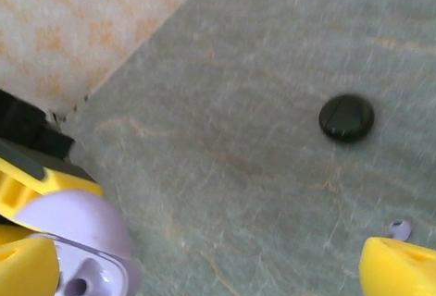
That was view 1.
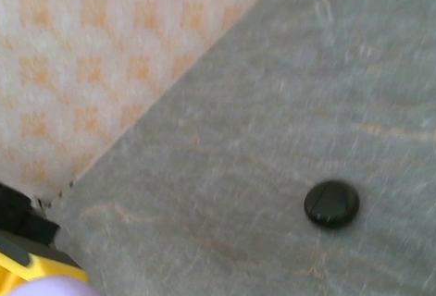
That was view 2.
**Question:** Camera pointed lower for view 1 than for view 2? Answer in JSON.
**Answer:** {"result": "yes"}

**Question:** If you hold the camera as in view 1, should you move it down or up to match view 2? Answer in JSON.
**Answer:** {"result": "up"}

